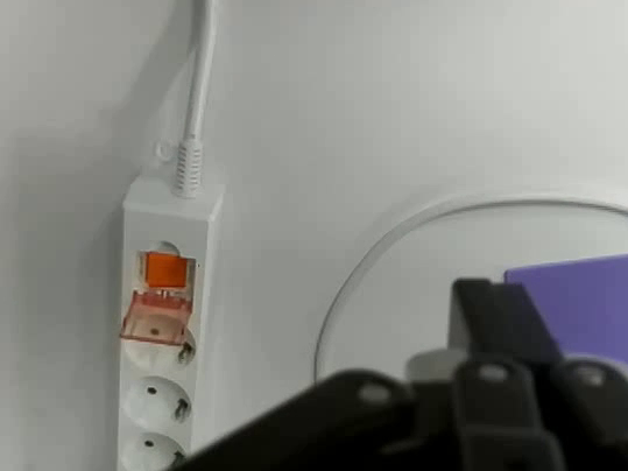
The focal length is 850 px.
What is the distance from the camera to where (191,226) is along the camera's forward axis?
0.433m

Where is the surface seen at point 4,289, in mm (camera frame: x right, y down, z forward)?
(-182, 32, 509)

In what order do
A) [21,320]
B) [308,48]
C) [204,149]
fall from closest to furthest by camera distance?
[308,48] < [204,149] < [21,320]

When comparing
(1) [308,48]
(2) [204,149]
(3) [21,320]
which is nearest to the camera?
(1) [308,48]

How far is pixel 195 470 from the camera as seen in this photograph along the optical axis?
10.3 cm

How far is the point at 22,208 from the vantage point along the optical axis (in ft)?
1.581

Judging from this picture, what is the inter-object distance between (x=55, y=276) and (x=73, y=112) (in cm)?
10.4

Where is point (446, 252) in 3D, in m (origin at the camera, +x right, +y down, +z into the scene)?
(0.074, 0.009, 0.476)

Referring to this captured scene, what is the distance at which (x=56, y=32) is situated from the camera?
1.418ft

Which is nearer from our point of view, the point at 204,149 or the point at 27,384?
the point at 204,149

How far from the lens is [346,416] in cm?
11.3

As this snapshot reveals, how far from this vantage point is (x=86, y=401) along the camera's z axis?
1.792 ft

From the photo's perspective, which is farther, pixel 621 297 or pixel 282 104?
pixel 621 297

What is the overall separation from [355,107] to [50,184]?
0.569ft

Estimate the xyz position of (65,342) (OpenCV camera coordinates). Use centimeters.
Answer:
(-15.1, 6.5, 52.5)

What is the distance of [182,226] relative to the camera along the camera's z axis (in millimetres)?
434

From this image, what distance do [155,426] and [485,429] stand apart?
1.372ft

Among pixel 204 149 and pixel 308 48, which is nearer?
pixel 308 48

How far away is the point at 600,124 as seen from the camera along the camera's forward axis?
0.434m

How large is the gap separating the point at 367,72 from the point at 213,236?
4.48 inches

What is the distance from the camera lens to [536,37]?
0.416 metres

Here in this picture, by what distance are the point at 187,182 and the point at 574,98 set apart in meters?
0.201

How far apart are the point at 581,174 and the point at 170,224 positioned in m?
0.216
